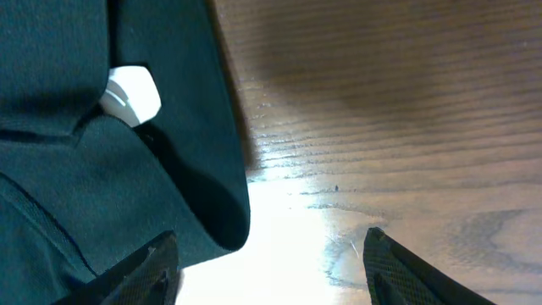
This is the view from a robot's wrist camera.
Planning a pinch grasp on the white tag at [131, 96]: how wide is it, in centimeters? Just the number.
3.4
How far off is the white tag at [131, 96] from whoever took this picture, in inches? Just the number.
6.0
